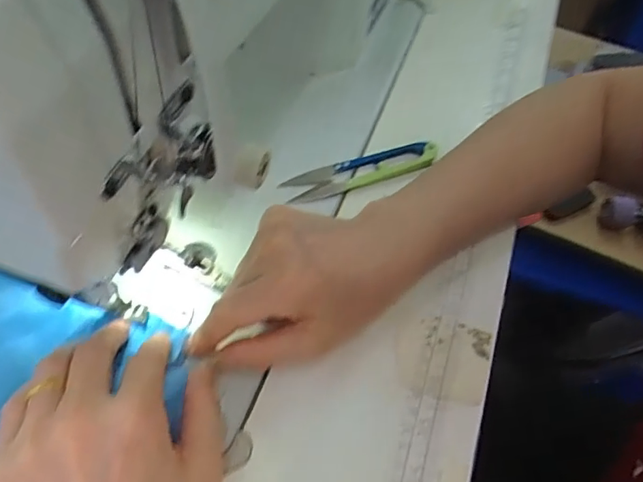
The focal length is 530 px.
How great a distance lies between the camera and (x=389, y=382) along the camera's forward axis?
0.970 feet

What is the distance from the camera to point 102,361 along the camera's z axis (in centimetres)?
24.8

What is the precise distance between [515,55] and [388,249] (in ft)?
0.979

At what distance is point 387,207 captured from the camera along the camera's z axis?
1.042 ft

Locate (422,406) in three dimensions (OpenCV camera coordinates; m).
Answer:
(0.055, 0.091, 0.290)

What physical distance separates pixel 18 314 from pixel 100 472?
4.91 inches

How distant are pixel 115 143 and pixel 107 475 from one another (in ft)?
0.421

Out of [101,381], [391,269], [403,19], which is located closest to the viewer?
[101,381]

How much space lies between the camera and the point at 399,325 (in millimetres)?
318

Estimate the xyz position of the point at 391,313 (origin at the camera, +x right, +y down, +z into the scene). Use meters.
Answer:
(0.042, 0.044, 0.322)

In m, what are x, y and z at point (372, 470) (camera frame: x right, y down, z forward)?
(0.026, 0.116, 0.269)

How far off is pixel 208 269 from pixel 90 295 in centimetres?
6.9

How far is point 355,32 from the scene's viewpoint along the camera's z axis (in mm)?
432

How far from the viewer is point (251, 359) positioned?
28.5cm

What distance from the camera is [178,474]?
0.729 feet

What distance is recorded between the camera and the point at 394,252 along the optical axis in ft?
0.958

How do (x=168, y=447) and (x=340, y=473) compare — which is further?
(x=340, y=473)

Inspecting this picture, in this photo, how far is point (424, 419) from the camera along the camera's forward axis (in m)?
0.286

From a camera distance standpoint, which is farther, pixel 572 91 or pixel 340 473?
pixel 572 91

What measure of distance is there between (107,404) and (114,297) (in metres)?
0.093

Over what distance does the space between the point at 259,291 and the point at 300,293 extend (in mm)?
20

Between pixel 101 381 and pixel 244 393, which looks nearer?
pixel 101 381

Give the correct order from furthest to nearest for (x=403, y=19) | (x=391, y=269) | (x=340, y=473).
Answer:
(x=403, y=19), (x=391, y=269), (x=340, y=473)
